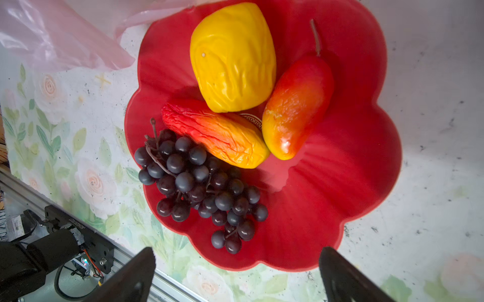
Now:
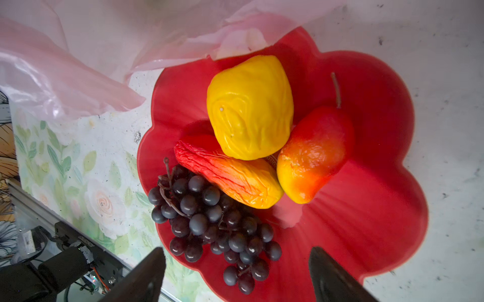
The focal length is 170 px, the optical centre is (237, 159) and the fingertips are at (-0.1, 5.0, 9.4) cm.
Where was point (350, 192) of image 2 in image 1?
[331, 148]
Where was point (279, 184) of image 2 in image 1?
[264, 141]
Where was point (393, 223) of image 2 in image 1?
[371, 168]
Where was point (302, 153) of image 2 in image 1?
[283, 103]
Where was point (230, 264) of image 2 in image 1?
[218, 228]
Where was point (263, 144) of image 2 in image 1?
[244, 90]
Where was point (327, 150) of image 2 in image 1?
[306, 96]
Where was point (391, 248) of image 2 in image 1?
[369, 192]
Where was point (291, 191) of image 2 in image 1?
[275, 146]
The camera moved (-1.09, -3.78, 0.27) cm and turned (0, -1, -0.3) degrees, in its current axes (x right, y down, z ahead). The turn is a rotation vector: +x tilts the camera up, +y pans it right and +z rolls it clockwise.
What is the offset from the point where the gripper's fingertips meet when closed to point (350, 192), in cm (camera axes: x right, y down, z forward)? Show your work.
Same point in image 1: (331, 148)
Lens distortion: small
Corrected for the turn = (331, 148) rotated by (0, 1, 0.3) degrees = (335, 148)
Disparity in y = 148 - 192 = -44 px
Pixels from centre = 148 - 159 = -11 px
Depth = (focal length * move down - pixels from centre * move ahead) / disparity = (170 * (-3.78) - (-11) * 0.27) / (-44) = (-642.6 - (-2.97)) / (-44) = -639.63 / (-44) = 14.5 cm
Right of the camera ~ 9.6 cm
Down from the camera ~ 2.6 cm
Offset = (right, down, depth) - fingertips = (9.6, 2.6, 14.5) - (-0.1, 5.0, 9.4) = (9.7, -2.4, 5.1) cm
Would the fingertips close on that exact spot? no
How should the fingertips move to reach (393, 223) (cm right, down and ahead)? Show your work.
Same point in image 1: (371, 168)
Lens distortion: small
Corrected for the turn = (371, 168) rotated by (0, 1, 0.3) degrees = (376, 169)
Disparity in y = 169 - 223 = -54 px
Pixels from centre = 169 - 159 = 10 px
Depth = (focal length * move down - pixels from centre * move ahead) / disparity = (170 * (-3.78) - 10 * 0.27) / (-54) = (-642.6 - 2.7) / (-54) = -645.3 / (-54) = 11.9 cm
Right of the camera ~ 11.0 cm
Down from the camera ~ 4.2 cm
Offset = (right, down, depth) - fingertips = (11.0, 4.2, 11.9) - (-0.1, 5.0, 9.4) = (11.1, -0.8, 2.5) cm
Would the fingertips close on that exact spot? no
